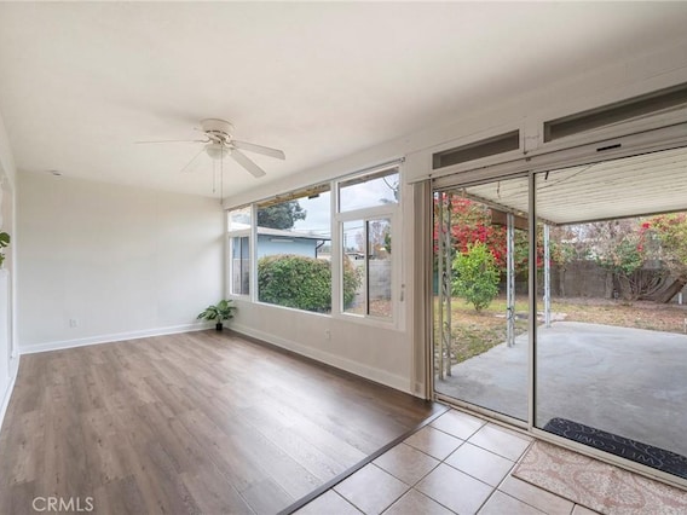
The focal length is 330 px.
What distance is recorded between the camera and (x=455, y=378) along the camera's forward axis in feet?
11.7

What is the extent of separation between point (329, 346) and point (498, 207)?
101 inches

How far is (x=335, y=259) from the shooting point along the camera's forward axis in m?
4.25

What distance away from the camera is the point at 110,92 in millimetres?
2453

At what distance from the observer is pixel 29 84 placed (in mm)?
2347

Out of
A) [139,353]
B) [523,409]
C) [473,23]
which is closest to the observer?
[473,23]

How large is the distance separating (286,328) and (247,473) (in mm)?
2910

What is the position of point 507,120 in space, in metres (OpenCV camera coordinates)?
(1.32, -1.11, 2.65)

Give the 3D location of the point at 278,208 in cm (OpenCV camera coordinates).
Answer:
(-108, -81, 546)

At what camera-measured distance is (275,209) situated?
5.52 metres

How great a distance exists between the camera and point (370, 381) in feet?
11.9

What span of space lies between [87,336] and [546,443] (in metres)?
6.18

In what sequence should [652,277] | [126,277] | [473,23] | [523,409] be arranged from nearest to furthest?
[473,23]
[652,277]
[523,409]
[126,277]

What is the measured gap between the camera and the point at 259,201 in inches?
223

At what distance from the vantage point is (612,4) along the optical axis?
1.64 metres

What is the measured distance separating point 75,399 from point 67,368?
48.9 inches

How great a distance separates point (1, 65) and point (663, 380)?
207 inches

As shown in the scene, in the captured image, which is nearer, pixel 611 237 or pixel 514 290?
pixel 611 237

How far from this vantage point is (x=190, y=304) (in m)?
6.20

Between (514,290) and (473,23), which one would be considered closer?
(473,23)

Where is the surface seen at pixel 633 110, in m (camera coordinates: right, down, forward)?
(1.89, -0.96, 2.15)

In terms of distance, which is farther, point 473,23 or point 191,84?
point 191,84

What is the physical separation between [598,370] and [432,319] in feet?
5.06
